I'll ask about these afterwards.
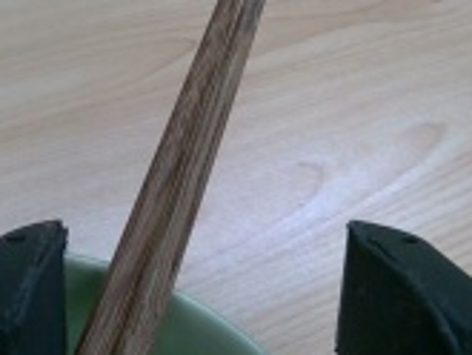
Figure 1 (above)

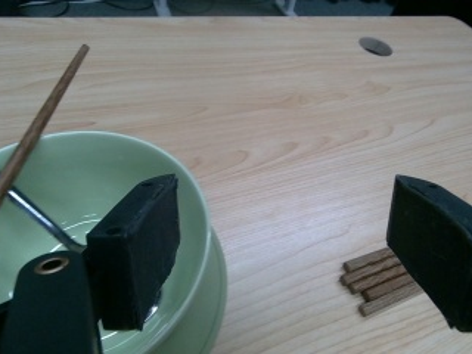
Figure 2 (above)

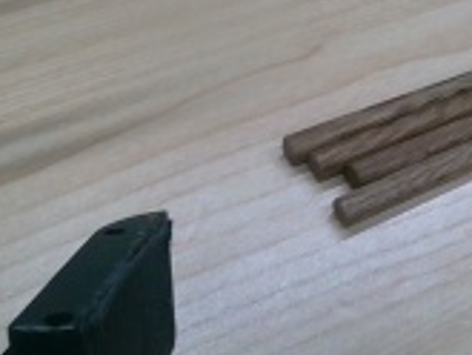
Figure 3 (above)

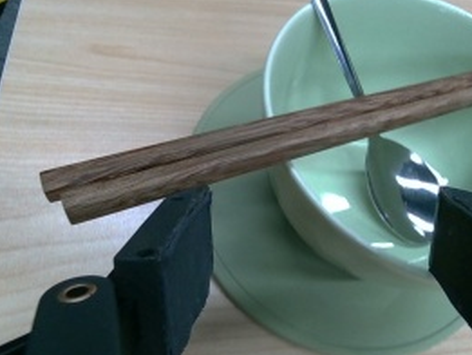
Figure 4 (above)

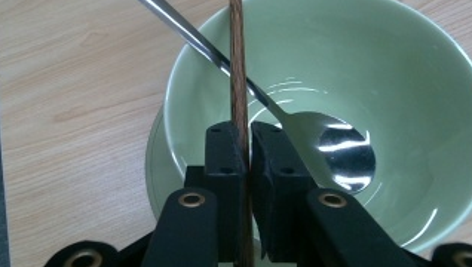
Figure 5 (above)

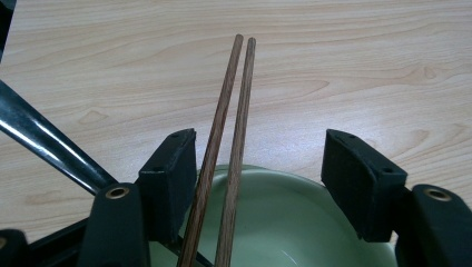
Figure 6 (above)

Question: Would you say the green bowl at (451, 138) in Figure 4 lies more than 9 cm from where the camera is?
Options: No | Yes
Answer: Yes

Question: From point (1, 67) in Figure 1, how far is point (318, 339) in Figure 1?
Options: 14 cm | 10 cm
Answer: 14 cm

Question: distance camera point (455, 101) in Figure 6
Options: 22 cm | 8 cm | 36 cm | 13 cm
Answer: 22 cm

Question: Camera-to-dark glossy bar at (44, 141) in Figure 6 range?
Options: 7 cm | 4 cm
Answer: 7 cm

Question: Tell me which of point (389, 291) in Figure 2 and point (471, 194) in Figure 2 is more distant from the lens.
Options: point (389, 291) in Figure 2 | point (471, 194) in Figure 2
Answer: point (471, 194) in Figure 2

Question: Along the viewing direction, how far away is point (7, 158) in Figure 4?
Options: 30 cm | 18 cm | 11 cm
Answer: 18 cm

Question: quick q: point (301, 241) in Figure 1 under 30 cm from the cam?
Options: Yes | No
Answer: Yes

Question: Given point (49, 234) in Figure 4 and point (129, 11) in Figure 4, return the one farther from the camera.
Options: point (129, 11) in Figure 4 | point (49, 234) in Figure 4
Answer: point (129, 11) in Figure 4

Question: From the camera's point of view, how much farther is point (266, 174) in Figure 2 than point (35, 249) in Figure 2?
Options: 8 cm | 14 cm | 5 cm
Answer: 8 cm

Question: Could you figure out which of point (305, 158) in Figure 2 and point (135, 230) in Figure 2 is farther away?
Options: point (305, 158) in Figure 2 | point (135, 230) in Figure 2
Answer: point (305, 158) in Figure 2

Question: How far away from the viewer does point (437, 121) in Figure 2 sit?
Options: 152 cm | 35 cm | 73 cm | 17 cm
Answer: 35 cm

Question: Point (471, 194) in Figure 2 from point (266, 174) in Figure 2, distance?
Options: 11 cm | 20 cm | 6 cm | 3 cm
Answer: 20 cm

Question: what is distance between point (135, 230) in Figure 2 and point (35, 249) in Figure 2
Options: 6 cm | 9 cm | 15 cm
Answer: 15 cm

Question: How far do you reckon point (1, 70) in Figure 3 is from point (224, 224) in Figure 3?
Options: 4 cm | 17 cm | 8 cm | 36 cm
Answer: 8 cm

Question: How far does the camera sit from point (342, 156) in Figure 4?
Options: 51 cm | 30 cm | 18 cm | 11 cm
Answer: 18 cm

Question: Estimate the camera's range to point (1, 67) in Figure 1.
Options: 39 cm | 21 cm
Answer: 21 cm

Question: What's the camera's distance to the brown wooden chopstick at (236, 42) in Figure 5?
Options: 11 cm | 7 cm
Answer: 11 cm

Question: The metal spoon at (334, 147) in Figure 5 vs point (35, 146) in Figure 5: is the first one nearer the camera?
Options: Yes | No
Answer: Yes

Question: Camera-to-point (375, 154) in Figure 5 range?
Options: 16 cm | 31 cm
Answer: 16 cm

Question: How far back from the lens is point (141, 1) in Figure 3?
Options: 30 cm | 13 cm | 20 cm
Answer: 20 cm

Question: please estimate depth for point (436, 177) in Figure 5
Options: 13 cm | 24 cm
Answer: 13 cm

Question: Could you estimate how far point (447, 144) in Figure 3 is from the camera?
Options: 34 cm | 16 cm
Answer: 16 cm

